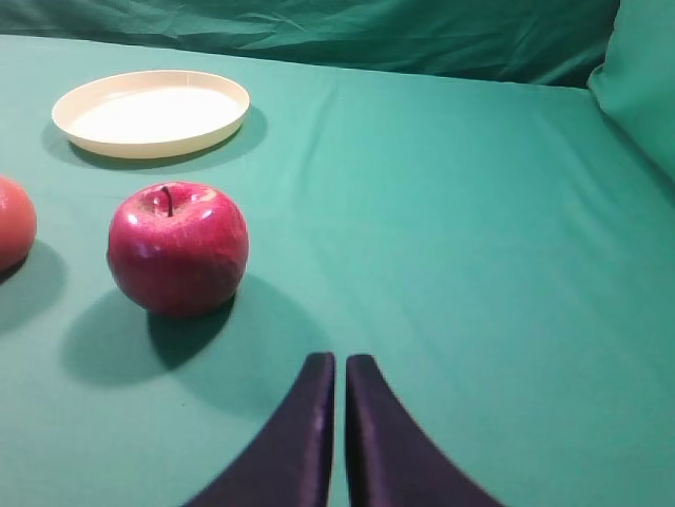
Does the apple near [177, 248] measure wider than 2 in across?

yes

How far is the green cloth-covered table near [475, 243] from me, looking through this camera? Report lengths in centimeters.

38.5 cm

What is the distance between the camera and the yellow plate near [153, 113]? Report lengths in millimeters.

540 mm

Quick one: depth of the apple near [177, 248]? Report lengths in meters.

0.273 m

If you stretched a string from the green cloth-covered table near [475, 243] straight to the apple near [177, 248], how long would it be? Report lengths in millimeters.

217 mm

